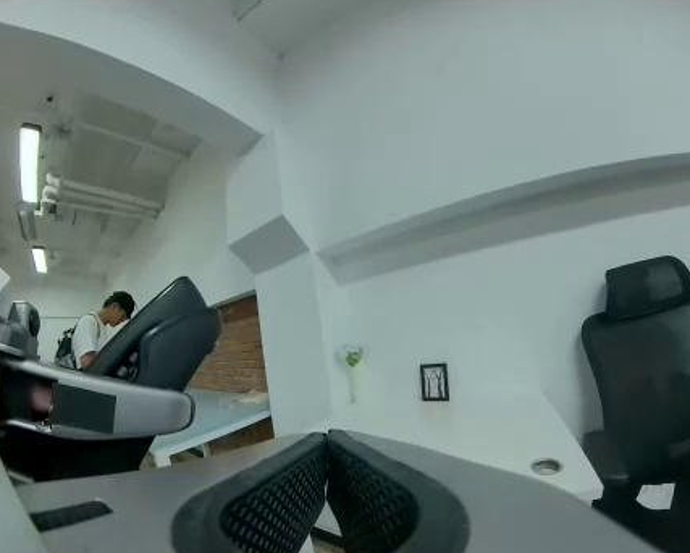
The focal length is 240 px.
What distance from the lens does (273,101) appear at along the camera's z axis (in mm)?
1324

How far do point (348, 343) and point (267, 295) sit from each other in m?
0.474

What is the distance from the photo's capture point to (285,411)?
103.1 centimetres

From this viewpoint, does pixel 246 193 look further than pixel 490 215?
Yes

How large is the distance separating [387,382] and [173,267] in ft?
6.890

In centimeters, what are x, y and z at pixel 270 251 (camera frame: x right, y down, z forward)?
(-35.2, -12.4, 113.6)

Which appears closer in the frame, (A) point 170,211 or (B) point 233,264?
(B) point 233,264

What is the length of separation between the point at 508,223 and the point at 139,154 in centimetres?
304.7

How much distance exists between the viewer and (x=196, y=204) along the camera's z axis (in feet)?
6.200

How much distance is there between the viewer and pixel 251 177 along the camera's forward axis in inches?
45.03

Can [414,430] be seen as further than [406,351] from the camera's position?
No

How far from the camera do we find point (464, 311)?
89.4cm

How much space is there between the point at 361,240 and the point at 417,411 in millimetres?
722

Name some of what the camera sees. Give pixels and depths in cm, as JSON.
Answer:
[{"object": "white table", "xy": [479, 424], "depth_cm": 59.8}]

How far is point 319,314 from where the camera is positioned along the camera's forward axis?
101.2 cm

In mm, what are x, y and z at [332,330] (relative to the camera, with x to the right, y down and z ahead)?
(-56, 237, 1050)

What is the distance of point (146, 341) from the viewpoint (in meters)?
0.122

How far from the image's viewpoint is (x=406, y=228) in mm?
1004
